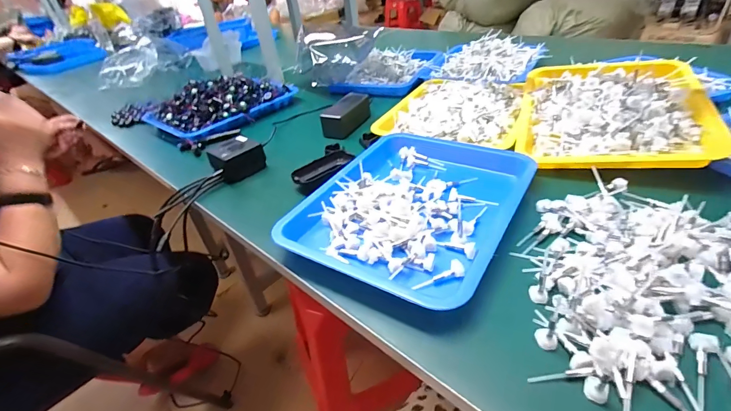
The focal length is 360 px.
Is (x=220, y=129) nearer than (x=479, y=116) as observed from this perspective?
No

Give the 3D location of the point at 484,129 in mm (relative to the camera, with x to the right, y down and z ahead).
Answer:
(213, -137, 645)

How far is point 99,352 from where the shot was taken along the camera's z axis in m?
0.786

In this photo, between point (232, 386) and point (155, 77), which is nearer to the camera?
point (232, 386)

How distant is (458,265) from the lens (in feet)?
1.313

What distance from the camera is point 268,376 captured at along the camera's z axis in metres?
1.155

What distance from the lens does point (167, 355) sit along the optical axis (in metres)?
1.083

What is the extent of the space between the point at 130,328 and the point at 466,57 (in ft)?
3.423

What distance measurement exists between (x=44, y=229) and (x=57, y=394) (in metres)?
0.362

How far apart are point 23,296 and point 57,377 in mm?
218

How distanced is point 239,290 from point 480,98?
1232 mm

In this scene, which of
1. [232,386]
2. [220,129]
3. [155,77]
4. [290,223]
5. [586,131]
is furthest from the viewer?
[155,77]

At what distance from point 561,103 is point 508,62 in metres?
0.327

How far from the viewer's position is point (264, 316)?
1.348 metres

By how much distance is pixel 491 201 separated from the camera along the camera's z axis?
1.671 ft

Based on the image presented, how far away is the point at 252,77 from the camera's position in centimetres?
105.2

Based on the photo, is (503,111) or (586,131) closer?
(586,131)

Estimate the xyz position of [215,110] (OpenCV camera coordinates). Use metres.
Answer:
(-0.348, -0.222, 0.837)

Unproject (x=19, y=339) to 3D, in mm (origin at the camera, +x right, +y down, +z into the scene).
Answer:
(-618, 239, 643)

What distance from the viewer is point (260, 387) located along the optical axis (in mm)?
1139

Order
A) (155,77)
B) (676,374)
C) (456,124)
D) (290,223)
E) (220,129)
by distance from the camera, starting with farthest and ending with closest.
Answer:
(155,77)
(220,129)
(456,124)
(290,223)
(676,374)

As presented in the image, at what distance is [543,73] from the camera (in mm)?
732

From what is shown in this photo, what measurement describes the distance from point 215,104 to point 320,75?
0.841 feet
